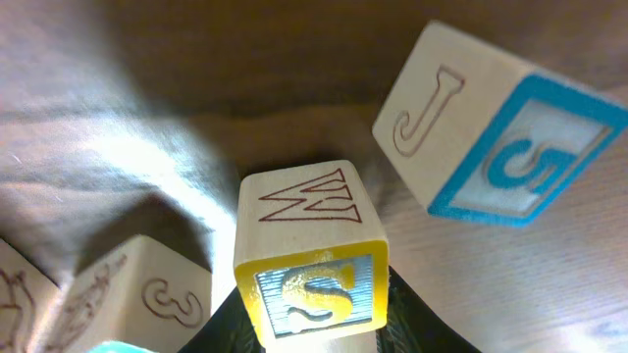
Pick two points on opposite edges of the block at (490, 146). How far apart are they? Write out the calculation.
Physical size ≈ 3.0 cm
Edge pixels: (458, 218), (528, 61)
Apparent size = √((528 − 458)² + (218 − 61)²) = 172 px
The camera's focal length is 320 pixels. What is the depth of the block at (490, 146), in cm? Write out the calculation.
Depth = focal length × physical size / apparent size = 320 × 3.0 / 172 = 5.6 cm
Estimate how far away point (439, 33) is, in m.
0.066
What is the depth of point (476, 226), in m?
0.122
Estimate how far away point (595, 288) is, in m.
0.185
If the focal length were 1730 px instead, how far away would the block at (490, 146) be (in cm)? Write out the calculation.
Depth = focal length × physical size / apparent size = 1730 × 3.0 / 172 = 30.2 cm
